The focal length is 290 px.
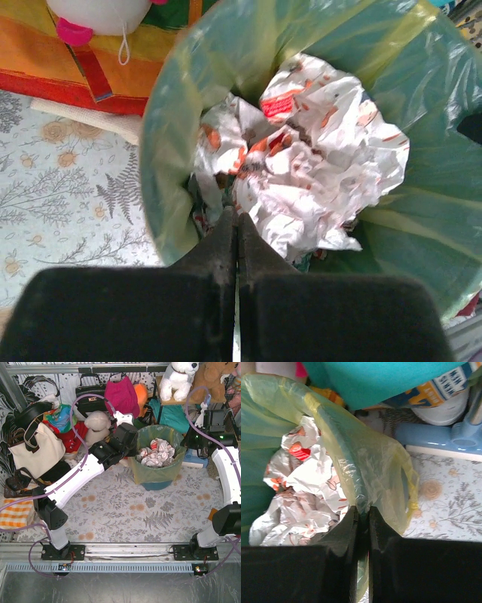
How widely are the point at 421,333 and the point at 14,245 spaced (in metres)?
0.447

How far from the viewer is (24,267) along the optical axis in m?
0.361

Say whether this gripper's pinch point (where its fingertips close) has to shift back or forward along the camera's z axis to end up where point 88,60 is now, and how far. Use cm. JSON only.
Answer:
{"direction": "forward", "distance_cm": 20.2}

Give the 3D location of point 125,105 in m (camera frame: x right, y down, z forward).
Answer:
(-0.143, -0.101, 0.362)

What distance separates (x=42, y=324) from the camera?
31mm

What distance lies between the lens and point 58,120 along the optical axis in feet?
1.258

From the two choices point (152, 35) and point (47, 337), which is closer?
point (47, 337)

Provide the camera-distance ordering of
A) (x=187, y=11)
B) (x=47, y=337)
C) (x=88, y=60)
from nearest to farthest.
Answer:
(x=47, y=337) → (x=88, y=60) → (x=187, y=11)

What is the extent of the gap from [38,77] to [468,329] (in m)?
0.712

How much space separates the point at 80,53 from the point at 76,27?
0.091ft

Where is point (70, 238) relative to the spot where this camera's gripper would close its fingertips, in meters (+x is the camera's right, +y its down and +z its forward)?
(-0.221, 0.052, 0.230)

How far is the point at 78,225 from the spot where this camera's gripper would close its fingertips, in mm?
318

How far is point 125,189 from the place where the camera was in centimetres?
40.7

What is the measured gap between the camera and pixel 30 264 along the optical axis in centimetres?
36.3

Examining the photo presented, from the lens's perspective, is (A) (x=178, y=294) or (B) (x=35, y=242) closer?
(A) (x=178, y=294)

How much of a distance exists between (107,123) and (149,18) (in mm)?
153

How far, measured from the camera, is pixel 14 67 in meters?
0.326

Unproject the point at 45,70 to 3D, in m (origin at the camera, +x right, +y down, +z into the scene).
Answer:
(-0.224, -0.133, 0.333)

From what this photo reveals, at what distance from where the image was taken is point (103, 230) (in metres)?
0.393

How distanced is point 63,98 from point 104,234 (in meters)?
0.178

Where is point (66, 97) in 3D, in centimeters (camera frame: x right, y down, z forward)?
(-20.8, -10.6, 34.7)

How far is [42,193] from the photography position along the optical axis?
0.372m

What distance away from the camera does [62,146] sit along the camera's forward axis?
0.383 meters

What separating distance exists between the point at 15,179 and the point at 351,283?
1.450ft

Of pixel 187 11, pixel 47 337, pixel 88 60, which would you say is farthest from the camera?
pixel 187 11

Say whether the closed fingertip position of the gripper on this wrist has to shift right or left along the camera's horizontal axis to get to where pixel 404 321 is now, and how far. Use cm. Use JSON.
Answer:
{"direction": "right", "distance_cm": 2.0}

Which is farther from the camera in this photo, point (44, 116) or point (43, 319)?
point (44, 116)
